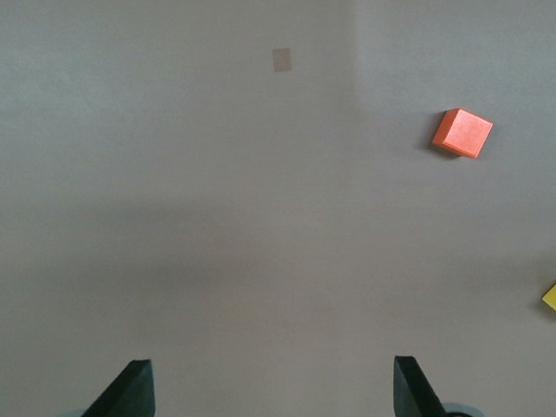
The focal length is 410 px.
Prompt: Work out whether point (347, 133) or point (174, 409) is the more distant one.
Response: Point (174, 409).

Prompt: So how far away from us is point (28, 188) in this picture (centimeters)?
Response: ~60.2 centimeters.

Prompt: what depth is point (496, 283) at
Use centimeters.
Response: ~58.3 centimeters.

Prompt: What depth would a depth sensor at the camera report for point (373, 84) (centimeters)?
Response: ~54.5 centimeters.

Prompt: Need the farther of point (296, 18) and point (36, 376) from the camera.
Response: Point (36, 376).

